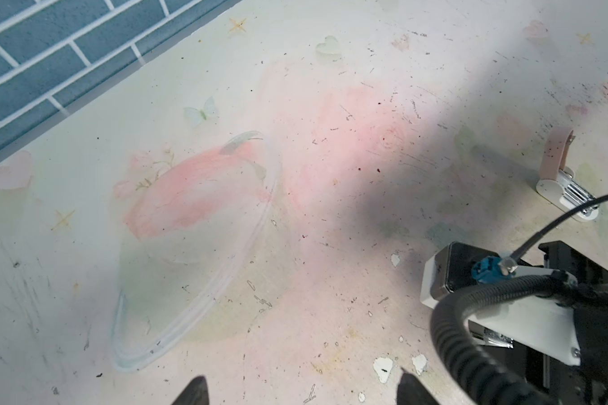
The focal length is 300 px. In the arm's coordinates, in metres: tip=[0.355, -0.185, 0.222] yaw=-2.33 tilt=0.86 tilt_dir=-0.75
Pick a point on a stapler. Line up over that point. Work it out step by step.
Stapler: at (560, 180)
Going straight down, the gripper lands at: (299, 360)
Gap right in the image ≈ 0.281 m
Gap up in the image ≈ 0.163 m
Image right, in the arm's axes = (cos(yaw), sin(yaw)) = (cos(-2.33), sin(-2.33)) = (-0.688, -0.725)
Image up, in the arm's axes = (-sin(yaw), cos(yaw)) = (0.725, -0.688)
Move = gap right * image right + gap up * image up = 0.281 * (-0.688, -0.725) + 0.163 * (0.725, -0.688) = (-0.075, -0.316) m
Goal = tip + move = (0.355, -0.185) + (-0.075, -0.316) = (0.280, -0.501) m
Distance to move = sqrt((-0.075)^2 + (-0.316)^2) = 0.325 m
Already lined up (within 0.02 m)? 0.325 >= 0.02, so no
